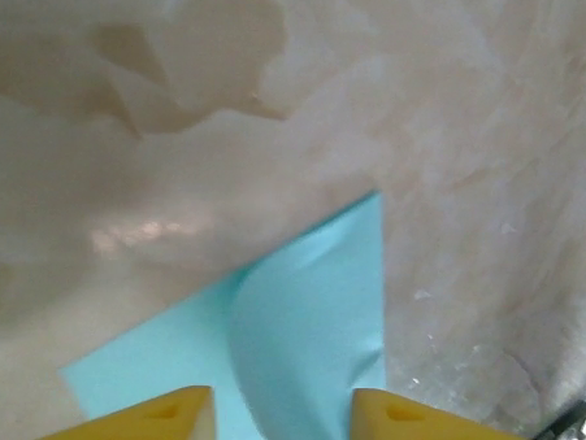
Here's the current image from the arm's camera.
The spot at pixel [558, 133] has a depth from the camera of 0.206 m.
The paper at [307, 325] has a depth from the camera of 0.155 m.
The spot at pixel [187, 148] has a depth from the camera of 0.104 m.
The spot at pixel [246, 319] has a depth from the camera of 0.137 m.
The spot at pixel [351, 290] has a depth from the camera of 0.162 m.
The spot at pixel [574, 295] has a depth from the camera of 0.320 m.
